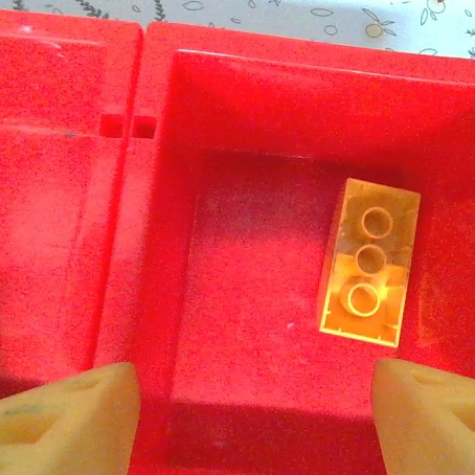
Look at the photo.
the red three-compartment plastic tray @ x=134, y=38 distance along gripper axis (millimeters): 66
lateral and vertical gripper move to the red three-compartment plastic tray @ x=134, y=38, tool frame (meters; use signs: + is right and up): (-0.036, 0.071)
